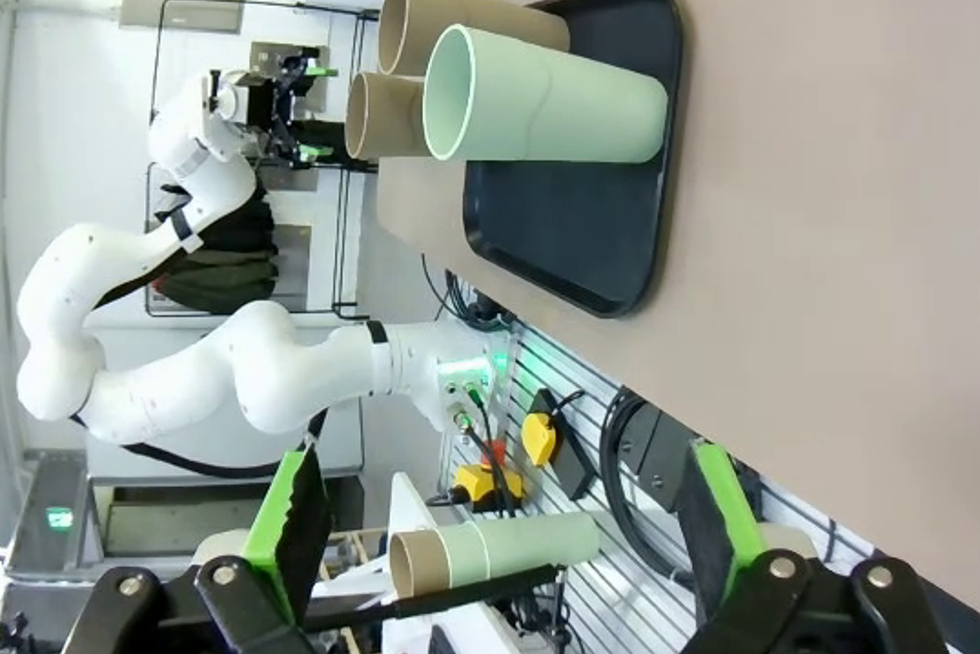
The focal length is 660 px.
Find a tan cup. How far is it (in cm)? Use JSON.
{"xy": [419, 10], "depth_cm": 49.1}
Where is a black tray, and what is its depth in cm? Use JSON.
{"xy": [574, 228], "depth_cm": 56.7}
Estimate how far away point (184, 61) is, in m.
3.77
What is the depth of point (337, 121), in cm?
407.6
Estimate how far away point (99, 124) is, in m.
3.67
